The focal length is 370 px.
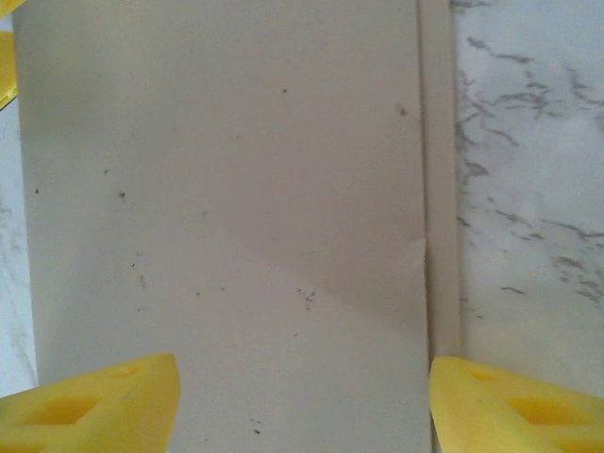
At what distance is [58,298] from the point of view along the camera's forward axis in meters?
0.224

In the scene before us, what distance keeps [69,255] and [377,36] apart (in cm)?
20.3

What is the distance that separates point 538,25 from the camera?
81 mm

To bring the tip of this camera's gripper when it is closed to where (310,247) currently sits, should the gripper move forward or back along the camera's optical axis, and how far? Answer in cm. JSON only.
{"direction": "forward", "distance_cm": 2.8}

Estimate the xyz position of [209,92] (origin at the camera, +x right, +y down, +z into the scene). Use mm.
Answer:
(-35, -52, 141)

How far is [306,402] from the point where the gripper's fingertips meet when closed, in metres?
0.042

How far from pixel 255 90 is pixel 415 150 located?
2.46 inches

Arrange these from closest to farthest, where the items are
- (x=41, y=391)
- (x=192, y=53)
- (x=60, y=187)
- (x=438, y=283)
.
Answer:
(x=41, y=391), (x=438, y=283), (x=192, y=53), (x=60, y=187)

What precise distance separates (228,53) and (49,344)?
0.714ft

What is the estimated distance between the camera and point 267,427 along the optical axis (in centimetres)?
13.9

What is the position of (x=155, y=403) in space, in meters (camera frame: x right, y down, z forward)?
(-0.032, 0.038, 0.081)

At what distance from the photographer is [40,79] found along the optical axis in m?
0.221

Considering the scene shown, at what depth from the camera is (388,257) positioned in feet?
0.339

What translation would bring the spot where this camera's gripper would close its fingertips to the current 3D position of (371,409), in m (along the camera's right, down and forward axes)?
(0.020, 0.018, 0.018)

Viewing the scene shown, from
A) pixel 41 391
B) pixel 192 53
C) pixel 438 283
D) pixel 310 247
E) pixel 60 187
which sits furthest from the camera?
pixel 60 187

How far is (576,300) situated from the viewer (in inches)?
3.14

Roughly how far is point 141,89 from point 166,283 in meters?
0.088

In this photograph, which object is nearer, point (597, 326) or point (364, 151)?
point (597, 326)

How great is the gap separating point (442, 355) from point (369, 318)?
0.022m

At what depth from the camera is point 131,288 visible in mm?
182

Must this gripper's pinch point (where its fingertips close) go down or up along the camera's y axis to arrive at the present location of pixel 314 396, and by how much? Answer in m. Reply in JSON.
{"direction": "down", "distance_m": 0.021}

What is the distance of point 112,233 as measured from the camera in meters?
0.188

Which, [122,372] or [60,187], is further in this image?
[60,187]

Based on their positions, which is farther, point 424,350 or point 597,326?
point 424,350

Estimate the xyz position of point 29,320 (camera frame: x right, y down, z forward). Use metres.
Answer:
(-0.215, 0.072, 0.290)

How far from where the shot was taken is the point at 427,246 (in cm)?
9.6
